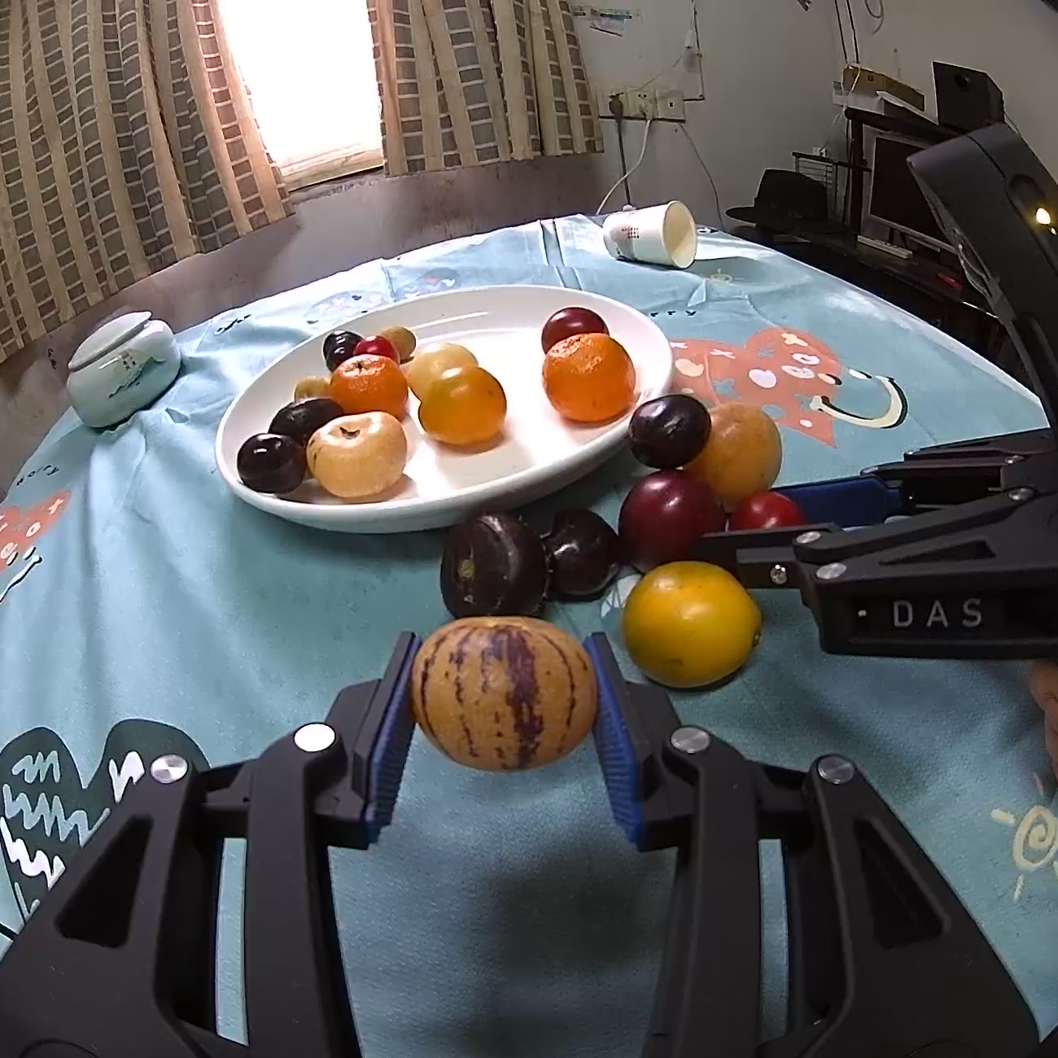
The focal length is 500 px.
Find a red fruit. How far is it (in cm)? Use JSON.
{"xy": [670, 509], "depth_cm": 15.9}
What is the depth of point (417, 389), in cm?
25.6
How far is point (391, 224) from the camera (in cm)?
94.7
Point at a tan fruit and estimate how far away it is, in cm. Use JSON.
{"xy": [502, 692], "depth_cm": 9.0}
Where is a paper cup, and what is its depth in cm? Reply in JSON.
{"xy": [661, 233], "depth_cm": 40.7}
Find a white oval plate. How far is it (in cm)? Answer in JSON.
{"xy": [457, 313], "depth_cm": 35.1}
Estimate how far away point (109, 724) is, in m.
0.149
